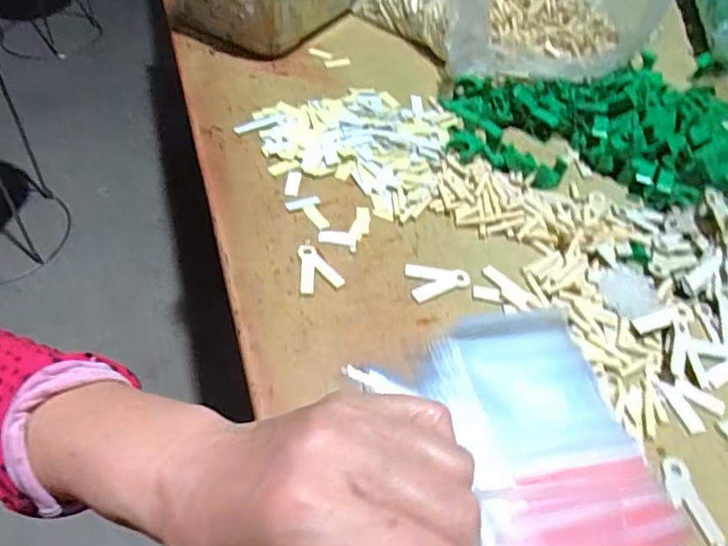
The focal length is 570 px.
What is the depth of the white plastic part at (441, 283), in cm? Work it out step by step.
Edge pixels: (404, 274), (471, 282)
True size: about 4.8 cm
Size in the image = sqrt((471 - 404)^2 + (282 - 274)^2) = 67 px
Distance from the camera = focal length * true size / size in the image = 570 * 4.8 / 67 = 40.8 cm
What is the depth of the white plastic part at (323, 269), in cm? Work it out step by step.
Edge pixels: (310, 245), (310, 295)
True size: about 3.6 cm
Size in the image = 295 - 245 = 50 px
Distance from the camera = focal length * true size / size in the image = 570 * 3.6 / 50 = 41.0 cm
